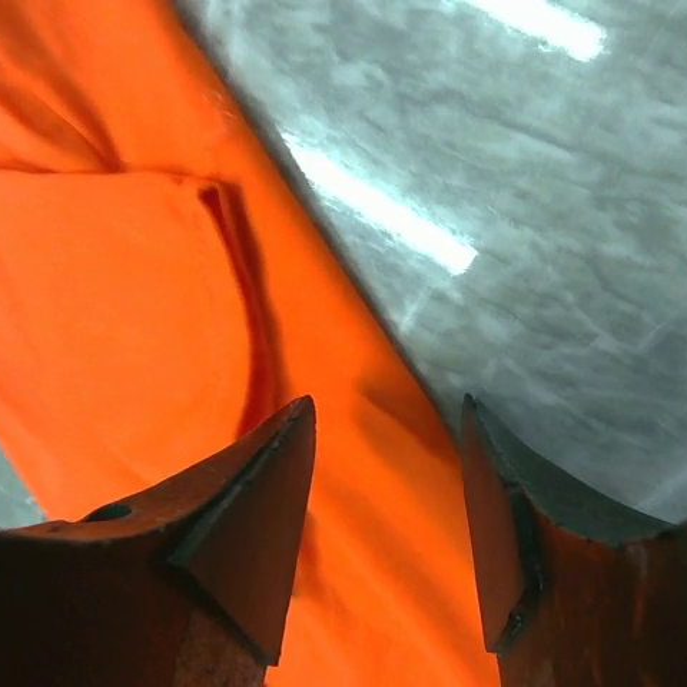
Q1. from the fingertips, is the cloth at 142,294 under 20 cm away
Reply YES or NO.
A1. YES

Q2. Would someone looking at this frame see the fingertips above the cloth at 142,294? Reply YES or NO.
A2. NO

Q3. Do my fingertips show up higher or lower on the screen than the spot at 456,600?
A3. higher

